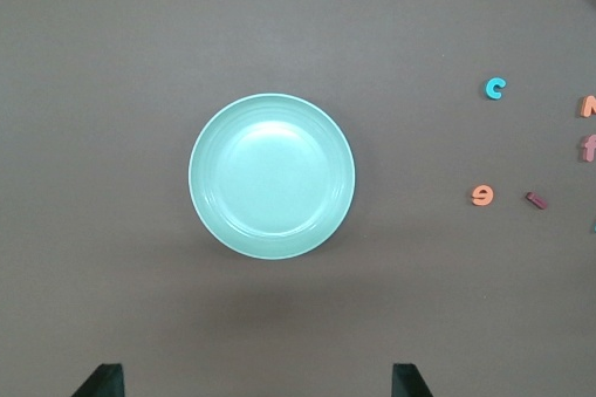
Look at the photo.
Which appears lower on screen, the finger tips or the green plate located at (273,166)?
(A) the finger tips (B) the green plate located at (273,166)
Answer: (A)
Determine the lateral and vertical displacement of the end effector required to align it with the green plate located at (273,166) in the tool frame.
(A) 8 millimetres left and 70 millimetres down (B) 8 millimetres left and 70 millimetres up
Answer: (B)
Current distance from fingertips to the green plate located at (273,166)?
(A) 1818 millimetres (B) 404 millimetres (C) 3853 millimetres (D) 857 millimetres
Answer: (B)
